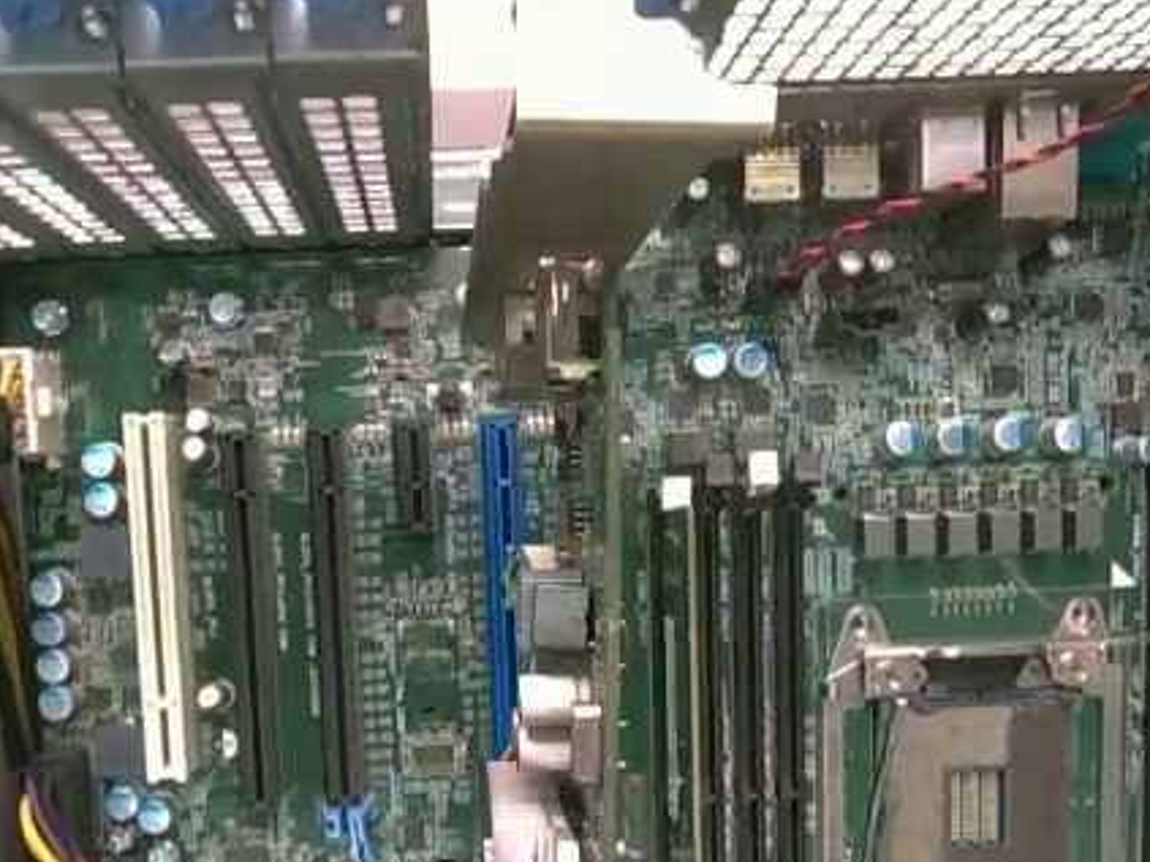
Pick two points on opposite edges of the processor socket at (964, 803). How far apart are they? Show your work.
True span: about 7.7 cm
Edge pixels: (823, 807), (1122, 800)
Apparent span = sqrt((1122 - 823)^2 + (807 - 800)^2) = 299 px
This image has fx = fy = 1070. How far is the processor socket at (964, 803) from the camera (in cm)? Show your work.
Depth = focal length * true span / apparent span = 1070 * 7.7 / 299 = 27.6 cm
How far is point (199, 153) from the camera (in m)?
0.183
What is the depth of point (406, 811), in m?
0.266
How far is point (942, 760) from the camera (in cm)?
26.6
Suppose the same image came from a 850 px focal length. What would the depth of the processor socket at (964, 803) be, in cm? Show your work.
Depth = focal length * true span / apparent span = 850 * 7.7 / 299 = 21.9 cm
